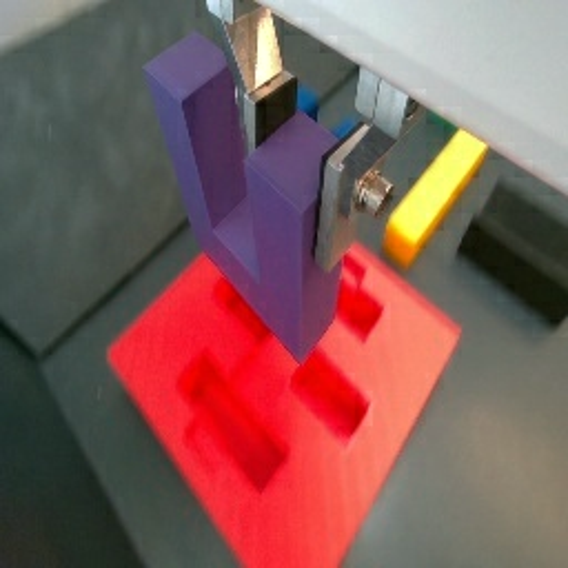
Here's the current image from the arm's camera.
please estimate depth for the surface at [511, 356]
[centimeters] 36.3
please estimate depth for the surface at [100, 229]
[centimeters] 39.6
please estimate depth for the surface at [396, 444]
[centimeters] 27.5
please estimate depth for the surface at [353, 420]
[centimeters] 32.4
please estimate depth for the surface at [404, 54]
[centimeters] 6.8
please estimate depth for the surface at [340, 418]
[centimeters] 32.7
